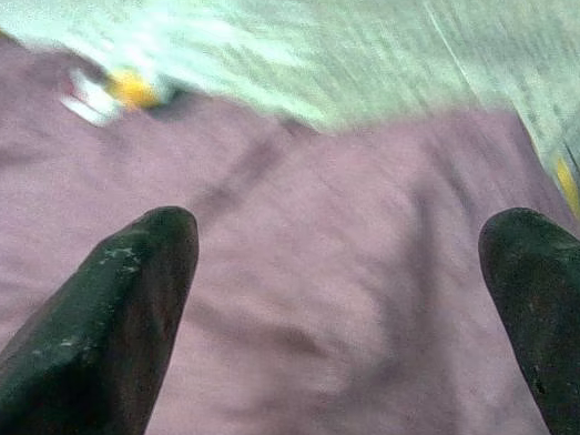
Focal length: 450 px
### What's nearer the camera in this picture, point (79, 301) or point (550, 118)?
point (79, 301)

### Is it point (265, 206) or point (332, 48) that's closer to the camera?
point (265, 206)

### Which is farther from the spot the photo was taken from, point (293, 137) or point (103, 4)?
point (103, 4)

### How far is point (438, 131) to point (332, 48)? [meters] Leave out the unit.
0.240

